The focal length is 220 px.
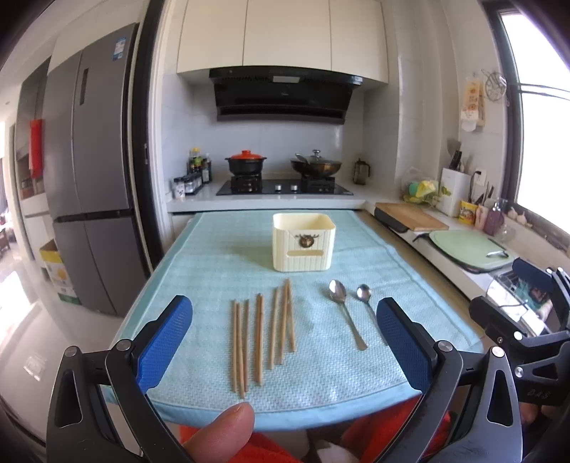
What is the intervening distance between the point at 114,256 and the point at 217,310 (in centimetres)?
100.4

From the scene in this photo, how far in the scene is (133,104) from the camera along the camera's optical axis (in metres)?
0.701

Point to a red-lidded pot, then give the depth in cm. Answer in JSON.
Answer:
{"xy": [246, 165], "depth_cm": 119.4}

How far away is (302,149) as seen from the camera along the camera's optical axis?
150.6 cm

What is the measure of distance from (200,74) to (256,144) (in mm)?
644

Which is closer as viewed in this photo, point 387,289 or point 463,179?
point 387,289

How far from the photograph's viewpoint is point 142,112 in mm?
727

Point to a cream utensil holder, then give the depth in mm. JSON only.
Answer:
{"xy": [304, 241], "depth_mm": 556}

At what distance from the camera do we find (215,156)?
4.755ft

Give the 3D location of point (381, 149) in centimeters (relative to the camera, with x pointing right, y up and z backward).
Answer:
(63.5, 56.1, -125.4)

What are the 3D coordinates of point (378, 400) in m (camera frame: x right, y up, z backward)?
(0.152, -0.263, -0.253)

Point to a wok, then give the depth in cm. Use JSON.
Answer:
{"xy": [315, 165], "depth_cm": 116.9}

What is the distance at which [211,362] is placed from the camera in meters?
0.321

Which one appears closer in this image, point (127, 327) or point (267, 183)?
point (127, 327)

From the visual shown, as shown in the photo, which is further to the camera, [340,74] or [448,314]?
[340,74]

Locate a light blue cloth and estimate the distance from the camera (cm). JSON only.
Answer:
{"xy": [221, 271], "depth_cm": 58.5}

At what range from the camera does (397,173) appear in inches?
44.64

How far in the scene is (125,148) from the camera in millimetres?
791

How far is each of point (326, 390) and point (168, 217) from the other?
103.1 cm

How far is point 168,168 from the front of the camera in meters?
1.002

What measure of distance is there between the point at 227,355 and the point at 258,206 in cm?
79.1
